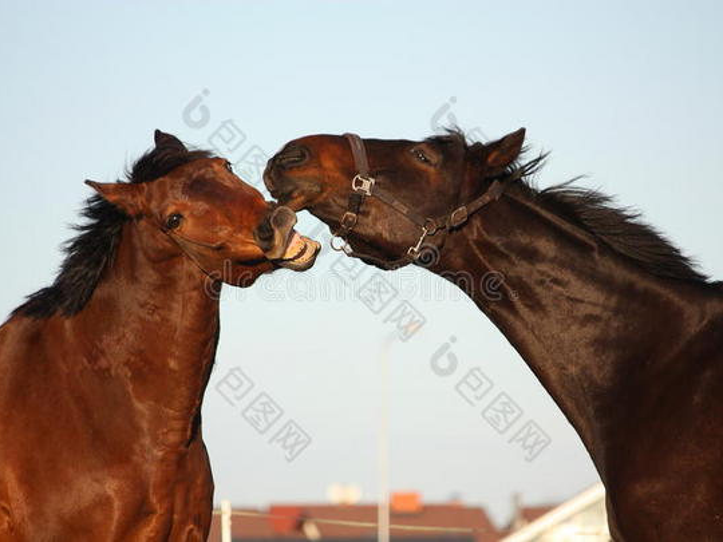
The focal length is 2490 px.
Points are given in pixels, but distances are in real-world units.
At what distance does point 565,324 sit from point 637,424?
917 mm

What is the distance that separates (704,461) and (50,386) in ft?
12.1

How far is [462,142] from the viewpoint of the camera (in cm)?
1311

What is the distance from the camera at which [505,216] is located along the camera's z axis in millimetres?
12781

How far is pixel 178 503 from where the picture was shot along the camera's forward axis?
12.7 metres

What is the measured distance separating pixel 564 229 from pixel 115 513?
2.68m

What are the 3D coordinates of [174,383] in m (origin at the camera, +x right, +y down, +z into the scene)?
(-0.97, 0.58, 12.93)

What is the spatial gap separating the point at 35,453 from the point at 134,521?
65 centimetres

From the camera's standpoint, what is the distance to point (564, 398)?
41.0 feet

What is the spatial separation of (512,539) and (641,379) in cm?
1270

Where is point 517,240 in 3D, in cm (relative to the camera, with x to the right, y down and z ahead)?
(80, -16, 1270)

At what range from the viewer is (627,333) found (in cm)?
1231

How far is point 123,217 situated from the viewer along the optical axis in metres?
13.5

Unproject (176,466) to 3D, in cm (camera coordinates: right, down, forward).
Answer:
(-95, 100, 1277)

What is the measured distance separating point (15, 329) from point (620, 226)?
11.0ft

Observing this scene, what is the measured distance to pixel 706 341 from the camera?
11914mm

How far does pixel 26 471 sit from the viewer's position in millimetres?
12562

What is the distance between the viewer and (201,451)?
1326 cm
